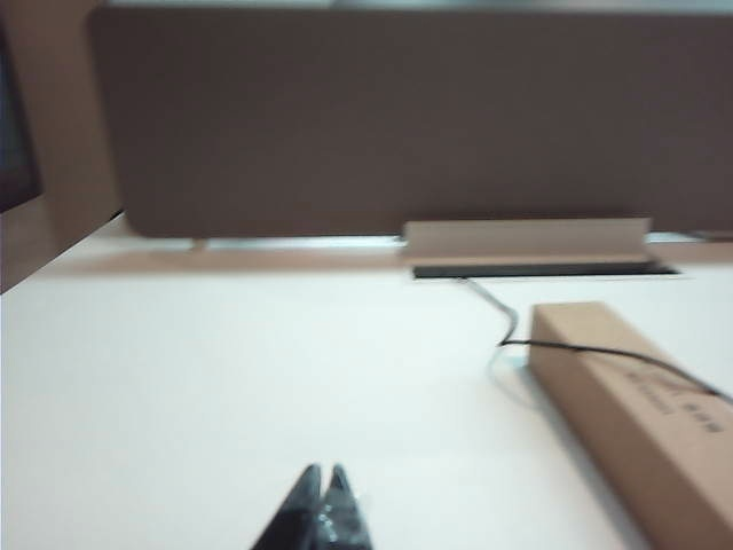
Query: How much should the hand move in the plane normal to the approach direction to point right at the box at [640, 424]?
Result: 6.5 inches to the right and 5.9 inches down.
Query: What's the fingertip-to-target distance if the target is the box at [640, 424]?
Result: 11.0 inches.
